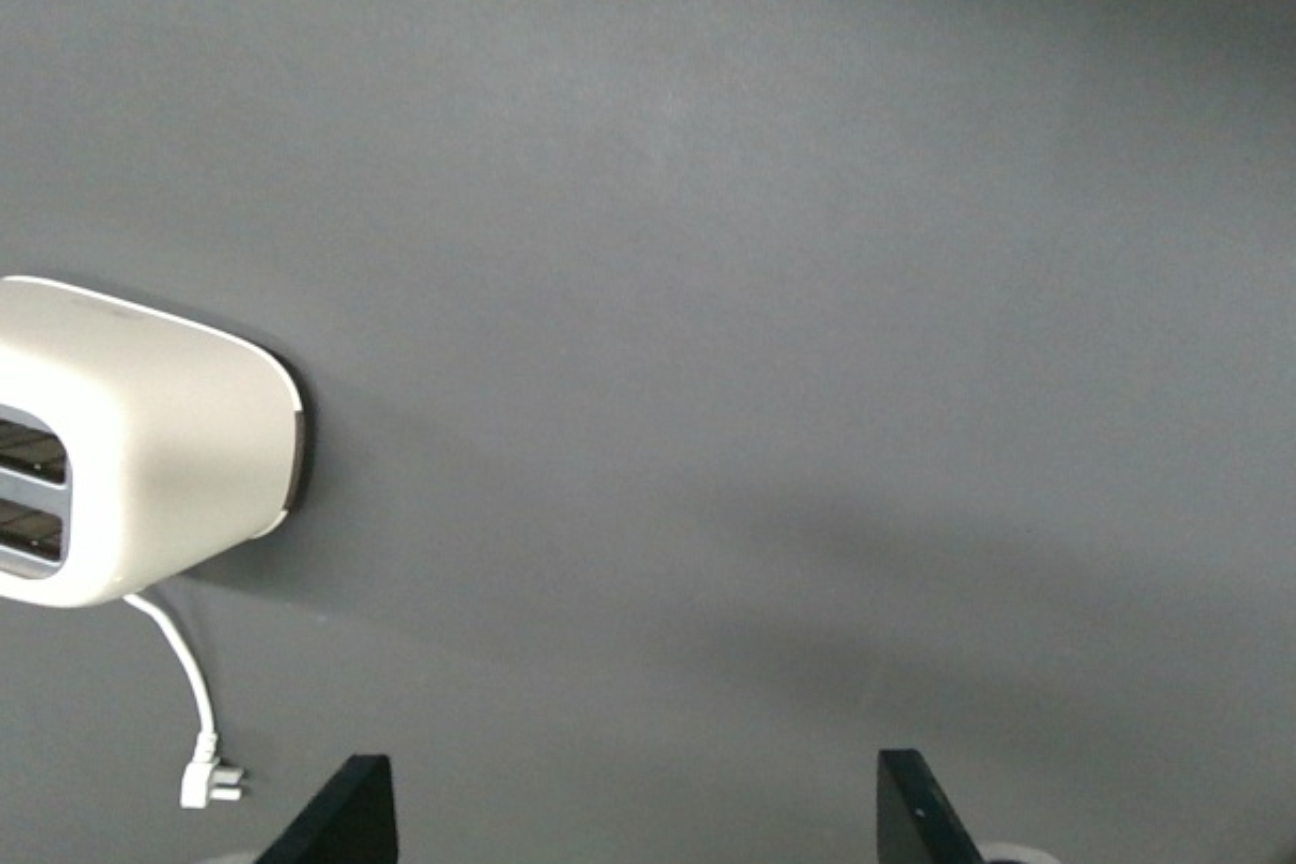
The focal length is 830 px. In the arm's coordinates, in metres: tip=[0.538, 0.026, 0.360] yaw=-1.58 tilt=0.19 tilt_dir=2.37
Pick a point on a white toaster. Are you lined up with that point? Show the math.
White toaster: pixel (133, 445)
Spot straight below the gripper: (749, 462)
Error right in the picture ≈ -0.296 m
Error up in the picture ≈ 0.034 m
Picture right, in the arm's axes = (cos(yaw), sin(yaw)) = (cos(-1.58), sin(-1.58)) = (-0.009, -1.000)
Picture up, in the arm's axes = (-sin(yaw), cos(yaw)) = (1.000, -0.009)
Move = error right · picture right + error up · picture up = -0.296 · (-0.009, -1.000) + 0.034 · (1.000, -0.009) = (0.037, 0.296) m
Goal = tip + move = (0.538, 0.026) + (0.037, 0.296) = (0.575, 0.322) m
Distance to move = √(0.037² + 0.296²) = 0.298 m
Lined up (within 0.02 m)? 0.298 ≥ 0.02, so no
